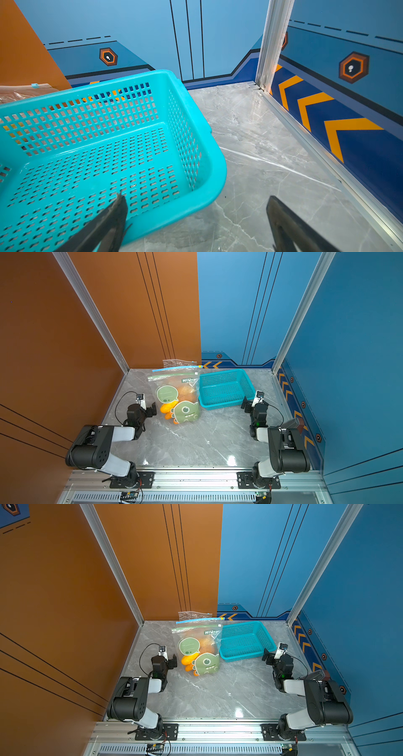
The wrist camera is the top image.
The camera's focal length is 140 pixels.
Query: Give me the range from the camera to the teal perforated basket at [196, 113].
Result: 16.0 centimetres.
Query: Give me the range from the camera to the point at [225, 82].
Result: 47.8 centimetres.
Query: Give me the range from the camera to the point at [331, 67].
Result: 27.2 centimetres.
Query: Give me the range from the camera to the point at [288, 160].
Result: 23.9 centimetres.
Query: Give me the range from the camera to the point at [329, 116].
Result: 29.1 centimetres.
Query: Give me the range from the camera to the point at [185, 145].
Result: 18.9 centimetres.
